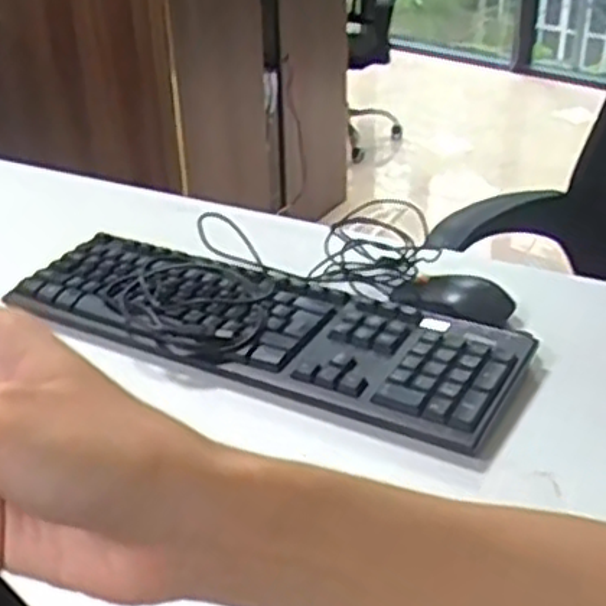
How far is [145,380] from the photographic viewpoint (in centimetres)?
66.7

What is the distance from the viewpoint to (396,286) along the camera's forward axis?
72.8 cm

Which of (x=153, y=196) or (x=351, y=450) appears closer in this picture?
(x=351, y=450)

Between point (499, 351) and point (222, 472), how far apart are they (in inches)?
16.23

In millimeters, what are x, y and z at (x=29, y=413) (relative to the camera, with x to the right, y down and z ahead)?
(-74, 30, 224)

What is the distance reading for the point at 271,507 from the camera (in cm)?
24.9

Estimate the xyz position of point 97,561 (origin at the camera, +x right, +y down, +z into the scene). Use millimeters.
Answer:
(-62, 78, 248)

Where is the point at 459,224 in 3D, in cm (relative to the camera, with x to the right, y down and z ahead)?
(21.4, -10.7, 115.9)

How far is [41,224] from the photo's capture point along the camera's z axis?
103.5cm

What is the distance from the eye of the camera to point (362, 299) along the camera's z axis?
27.62 inches

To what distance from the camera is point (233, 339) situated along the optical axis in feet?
2.118

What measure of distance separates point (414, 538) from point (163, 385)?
407 mm

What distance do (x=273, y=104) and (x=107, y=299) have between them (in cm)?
185.4

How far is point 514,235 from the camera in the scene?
3.817 ft

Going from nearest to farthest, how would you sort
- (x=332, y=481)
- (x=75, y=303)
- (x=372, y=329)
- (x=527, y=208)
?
(x=332, y=481) → (x=372, y=329) → (x=75, y=303) → (x=527, y=208)

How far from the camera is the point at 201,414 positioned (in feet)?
2.134

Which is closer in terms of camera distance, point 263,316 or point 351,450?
point 351,450

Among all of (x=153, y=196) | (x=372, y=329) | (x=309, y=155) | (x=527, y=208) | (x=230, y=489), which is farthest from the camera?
(x=309, y=155)

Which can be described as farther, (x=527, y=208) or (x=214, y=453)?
(x=527, y=208)

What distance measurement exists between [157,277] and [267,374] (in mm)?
180

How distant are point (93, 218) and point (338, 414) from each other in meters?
0.539

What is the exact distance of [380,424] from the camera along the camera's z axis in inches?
22.78

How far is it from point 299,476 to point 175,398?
40.5 cm
